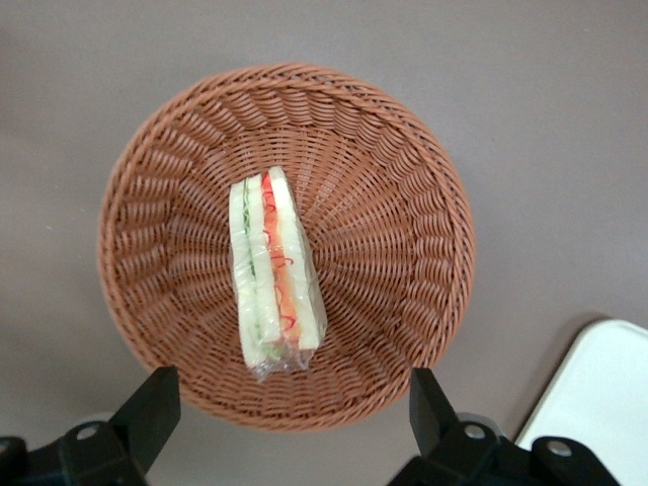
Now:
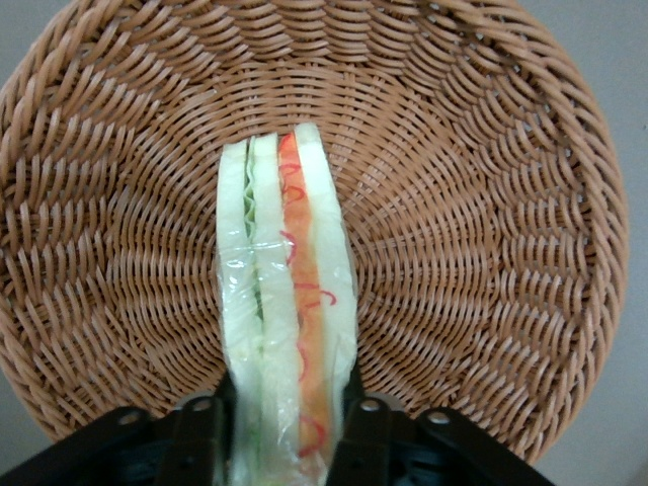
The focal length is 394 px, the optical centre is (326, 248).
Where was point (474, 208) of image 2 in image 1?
[391, 203]
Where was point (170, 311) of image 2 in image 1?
[211, 290]
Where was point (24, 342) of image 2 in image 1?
[130, 313]
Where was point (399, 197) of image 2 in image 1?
[342, 202]
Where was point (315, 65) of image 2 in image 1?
[282, 129]
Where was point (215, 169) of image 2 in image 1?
[228, 199]
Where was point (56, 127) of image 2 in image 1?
[139, 186]
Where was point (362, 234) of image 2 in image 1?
[323, 226]
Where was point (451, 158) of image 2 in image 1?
[371, 174]
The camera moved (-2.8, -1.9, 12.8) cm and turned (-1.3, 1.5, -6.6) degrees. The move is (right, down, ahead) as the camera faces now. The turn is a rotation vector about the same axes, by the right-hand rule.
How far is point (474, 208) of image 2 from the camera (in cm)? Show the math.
Same point in image 1: (391, 203)
Lens distortion: small
With the camera's turn undone = (391, 203) rotated by (1.3, -1.5, 6.6) degrees = (386, 201)
Parallax in x = 386 - 474 = -88 px
Pixels from centre = 386 - 326 = 60 px
Depth = (focal length × move right - pixels from centre × move ahead) / parallax = (394 × (-2.8) - 60 × 12.8) / (-88) = (-1103.2 - 768) / (-88) = -1871.2 / (-88) = 21.3 cm
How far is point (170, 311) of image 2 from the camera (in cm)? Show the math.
Same point in image 1: (211, 290)
Lens distortion: small
With the camera's turn undone = (211, 290) rotated by (1.3, -1.5, 6.6) degrees = (196, 267)
Parallax in y = 267 - 311 = -44 px
Pixels from centre = 267 - 248 = 19 px
Depth = (focal length × move down - pixels from centre × move ahead) / parallax = (394 × (-1.9) - 19 × 12.8) / (-44) = (-748.6 - 243.2) / (-44) = -991.8 / (-44) = 22.5 cm
